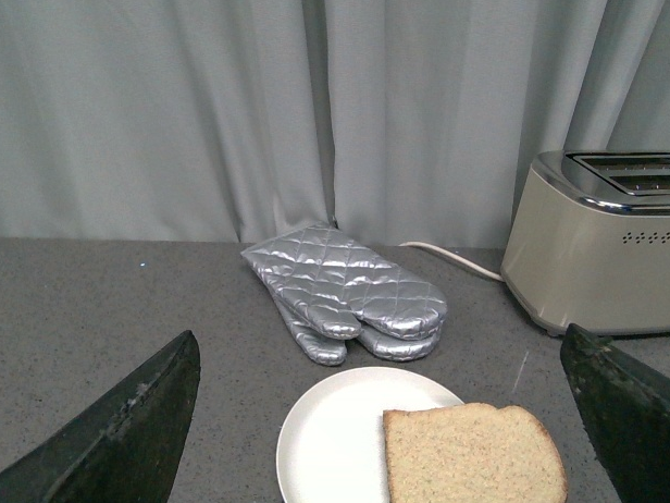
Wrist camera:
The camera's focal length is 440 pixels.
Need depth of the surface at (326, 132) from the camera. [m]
0.606 metres
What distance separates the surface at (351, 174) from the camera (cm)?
61.3 centimetres
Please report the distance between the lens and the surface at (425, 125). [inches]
23.4 inches
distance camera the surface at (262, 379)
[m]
0.452 metres
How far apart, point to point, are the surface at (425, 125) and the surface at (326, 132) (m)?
0.136 metres
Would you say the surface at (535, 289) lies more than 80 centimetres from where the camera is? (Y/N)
N
